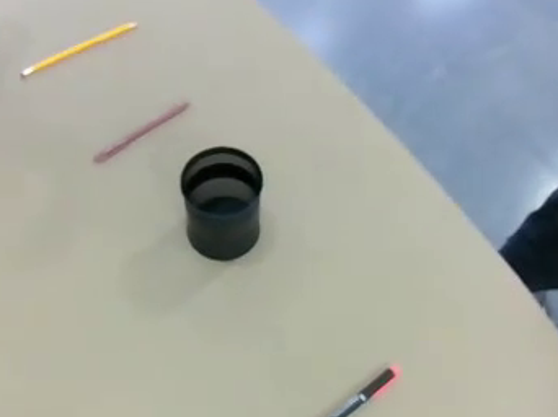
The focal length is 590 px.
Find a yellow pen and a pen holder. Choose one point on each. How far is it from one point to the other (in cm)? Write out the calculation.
Yellow pen: at (129, 26), depth ≈ 80.2 cm
Pen holder: at (219, 181), depth ≈ 62.4 cm
Gap in the image plane ≈ 29.6 cm
Depth gap = 80.2 − 62.4 = 17.8 cm
Distance = √(gap in the image plane² + depth gap²) = √(29.6² + 17.8²) = 34.5 cm
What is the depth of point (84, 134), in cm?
72.9
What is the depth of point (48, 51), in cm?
79.5
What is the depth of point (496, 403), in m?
0.571
